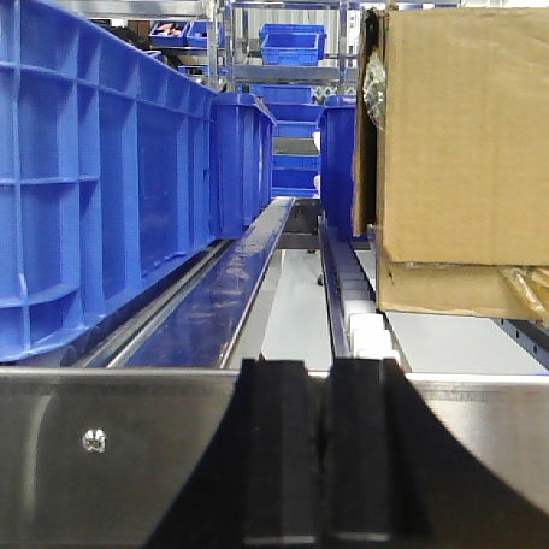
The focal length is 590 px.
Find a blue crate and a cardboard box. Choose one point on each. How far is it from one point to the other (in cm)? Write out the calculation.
Blue crate: at (54, 176), depth ≈ 29.0 cm
Cardboard box: at (535, 152), depth ≈ 36.7 cm
Gap in the image plane ≈ 26.2 cm
Depth gap = 36.7 − 29.0 = 7.7 cm
Straight-line distance = √(gap in the image plane² + depth gap²) = √(26.2² + 7.7²) = 27.3 cm
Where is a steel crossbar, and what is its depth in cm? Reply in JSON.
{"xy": [78, 454], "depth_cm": 22.9}
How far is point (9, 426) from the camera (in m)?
0.236
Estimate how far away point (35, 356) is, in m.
0.278
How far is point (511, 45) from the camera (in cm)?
36.3
